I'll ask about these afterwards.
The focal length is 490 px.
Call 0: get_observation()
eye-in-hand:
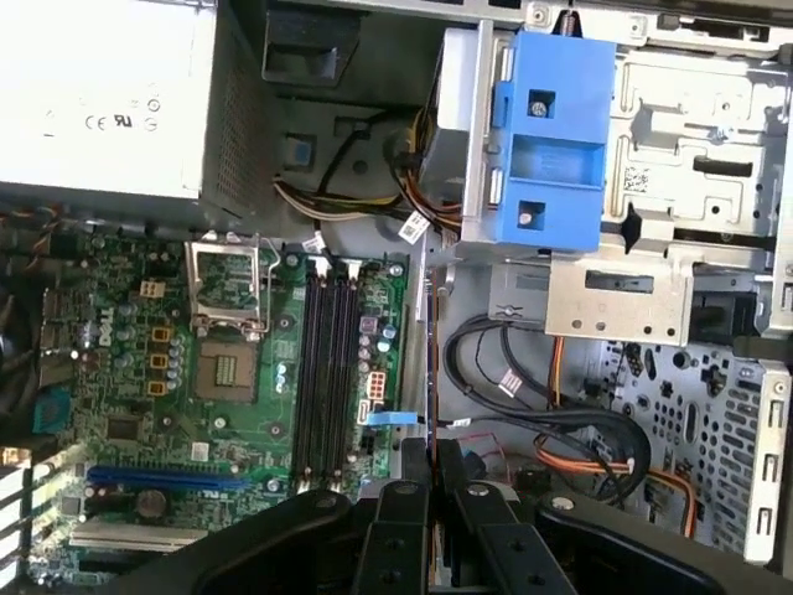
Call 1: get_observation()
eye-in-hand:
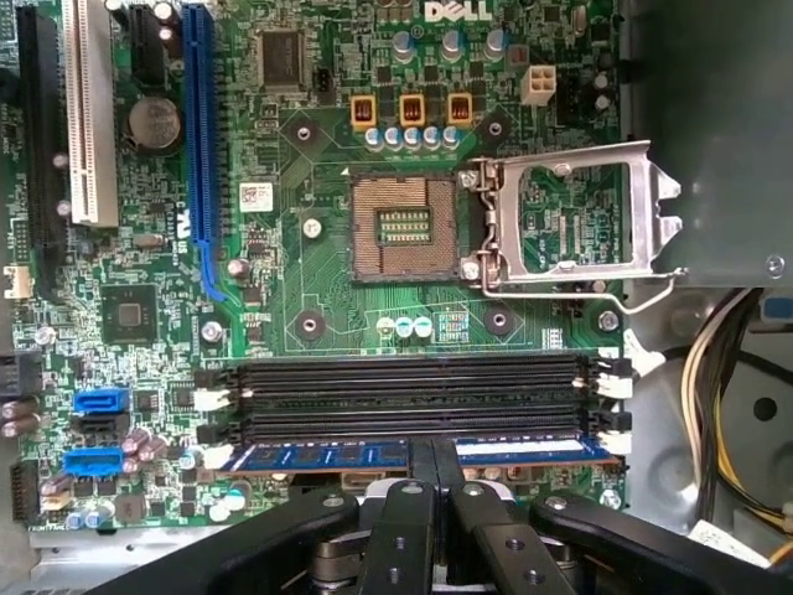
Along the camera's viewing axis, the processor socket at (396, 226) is 19 cm out.
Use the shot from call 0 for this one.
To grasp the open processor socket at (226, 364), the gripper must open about 4 cm.
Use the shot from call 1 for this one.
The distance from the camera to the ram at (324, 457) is 18 cm.
